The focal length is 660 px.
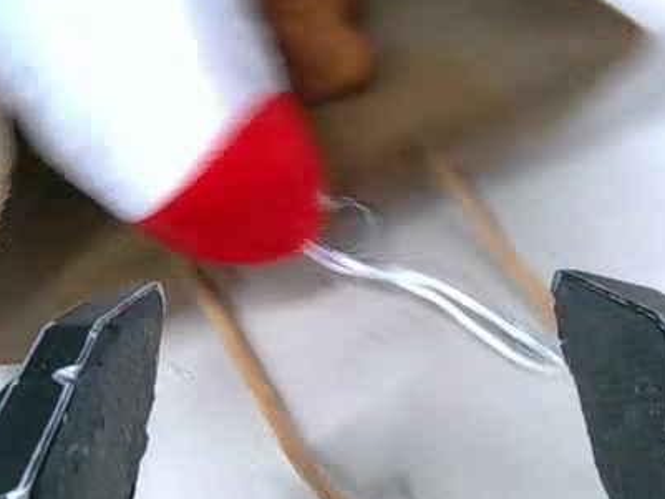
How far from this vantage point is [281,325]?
0.151 meters

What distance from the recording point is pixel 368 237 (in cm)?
16.3

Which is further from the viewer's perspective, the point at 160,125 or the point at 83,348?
the point at 160,125

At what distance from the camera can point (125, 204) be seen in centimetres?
13.0

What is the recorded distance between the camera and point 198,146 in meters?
0.127

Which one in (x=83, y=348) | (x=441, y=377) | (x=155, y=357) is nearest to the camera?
(x=83, y=348)

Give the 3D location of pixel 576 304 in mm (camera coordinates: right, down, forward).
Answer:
(35, 8, 98)

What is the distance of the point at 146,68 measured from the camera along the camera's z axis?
123mm

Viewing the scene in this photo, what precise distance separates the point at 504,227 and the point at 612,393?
77mm

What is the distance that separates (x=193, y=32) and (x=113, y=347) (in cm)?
7.2

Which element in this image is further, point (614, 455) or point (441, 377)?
point (441, 377)

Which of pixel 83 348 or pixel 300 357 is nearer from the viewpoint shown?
pixel 83 348

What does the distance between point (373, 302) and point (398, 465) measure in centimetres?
3.8

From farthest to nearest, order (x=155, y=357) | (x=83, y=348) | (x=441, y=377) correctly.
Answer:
(x=441, y=377), (x=155, y=357), (x=83, y=348)

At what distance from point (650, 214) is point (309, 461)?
98 millimetres

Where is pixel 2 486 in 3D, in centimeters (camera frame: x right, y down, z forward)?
(-3.0, 2.1, 5.8)

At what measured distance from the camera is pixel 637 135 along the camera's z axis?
0.566 feet

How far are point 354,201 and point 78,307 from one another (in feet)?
0.321

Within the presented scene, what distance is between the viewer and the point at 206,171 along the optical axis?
0.423 feet

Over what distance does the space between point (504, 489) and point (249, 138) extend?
82 millimetres

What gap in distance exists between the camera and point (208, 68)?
0.418 feet

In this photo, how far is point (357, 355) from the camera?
145 millimetres

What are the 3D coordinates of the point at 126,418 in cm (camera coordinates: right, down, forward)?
(-2.6, 2.2, 8.3)
